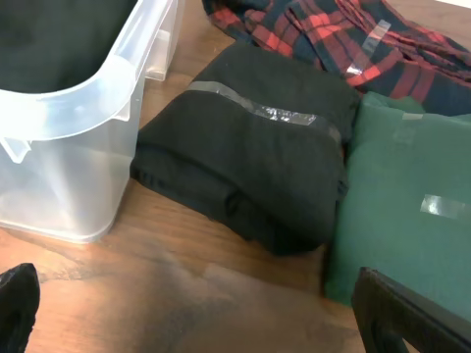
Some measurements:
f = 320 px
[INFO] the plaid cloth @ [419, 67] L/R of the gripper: Right
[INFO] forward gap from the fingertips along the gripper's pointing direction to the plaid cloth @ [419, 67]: 23 cm
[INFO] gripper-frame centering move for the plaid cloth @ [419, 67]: Right: 20 cm / up: 4 cm
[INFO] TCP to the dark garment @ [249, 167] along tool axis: 11 cm
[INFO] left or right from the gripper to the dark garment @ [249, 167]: Right
